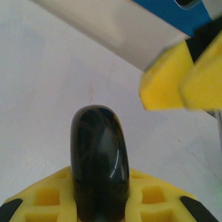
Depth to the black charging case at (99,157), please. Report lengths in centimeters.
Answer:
5.8
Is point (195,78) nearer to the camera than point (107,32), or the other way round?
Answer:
point (195,78)
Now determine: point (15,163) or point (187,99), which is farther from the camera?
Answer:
point (15,163)
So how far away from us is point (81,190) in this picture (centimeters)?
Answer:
6.0
